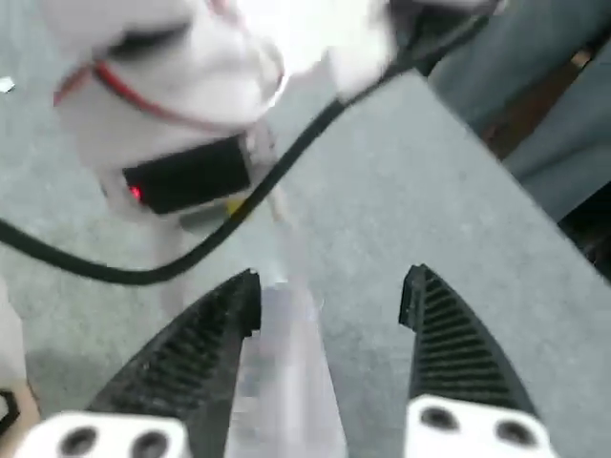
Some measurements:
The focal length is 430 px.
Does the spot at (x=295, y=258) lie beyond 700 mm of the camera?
no

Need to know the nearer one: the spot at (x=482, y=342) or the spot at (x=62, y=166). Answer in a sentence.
Of the spot at (x=482, y=342) and the spot at (x=62, y=166), the lower depth value goes to the spot at (x=482, y=342).

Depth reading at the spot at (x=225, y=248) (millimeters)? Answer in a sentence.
The range from the camera to the spot at (x=225, y=248) is 346 mm.

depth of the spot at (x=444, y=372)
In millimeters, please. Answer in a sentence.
The distance from the camera to the spot at (x=444, y=372) is 88 mm.

